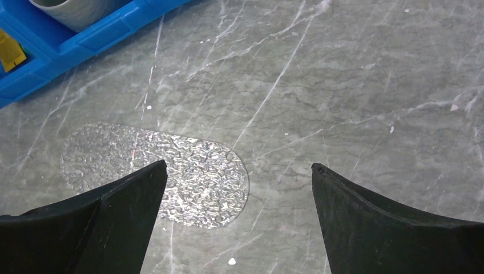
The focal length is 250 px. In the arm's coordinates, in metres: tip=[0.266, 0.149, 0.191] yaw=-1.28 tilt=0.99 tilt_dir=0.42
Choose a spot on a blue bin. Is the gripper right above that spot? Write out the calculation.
Blue bin: at (61, 48)
Where the gripper would land: (270, 164)
Offset right in the image: about -0.276 m
Offset up in the image: about 0.156 m
Image right, in the arm's axes = (cos(yaw), sin(yaw)) = (cos(-1.28), sin(-1.28)) = (0.287, -0.958)
Image up, in the arm's axes = (-sin(yaw), cos(yaw)) = (0.958, 0.287)
Move = offset right * image right + offset up * image up = -0.276 * (0.287, -0.958) + 0.156 * (0.958, 0.287) = (0.070, 0.309) m
Target = tip + move = (0.266, 0.149) + (0.070, 0.309) = (0.336, 0.458) m
Distance to move = sqrt(0.070^2 + 0.309^2) = 0.317 m
Lined up (within 0.02 m)? 0.317 >= 0.02, so no
